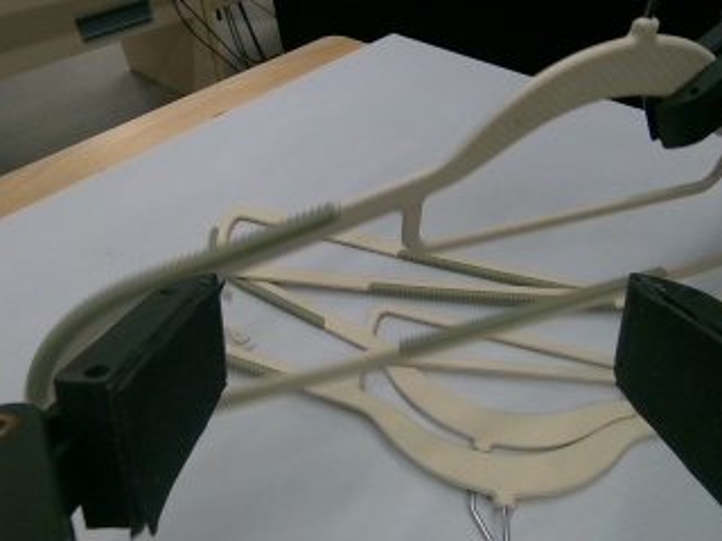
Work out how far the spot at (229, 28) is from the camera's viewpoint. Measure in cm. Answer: It's 167.6 cm away.
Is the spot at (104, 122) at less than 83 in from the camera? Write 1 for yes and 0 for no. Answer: 1
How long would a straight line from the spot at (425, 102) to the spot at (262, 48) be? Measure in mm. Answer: Best guess: 1516 mm.
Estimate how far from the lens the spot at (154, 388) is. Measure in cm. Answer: The spot at (154, 388) sits about 7.0 cm away.
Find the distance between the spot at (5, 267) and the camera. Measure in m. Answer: The depth is 0.330 m.
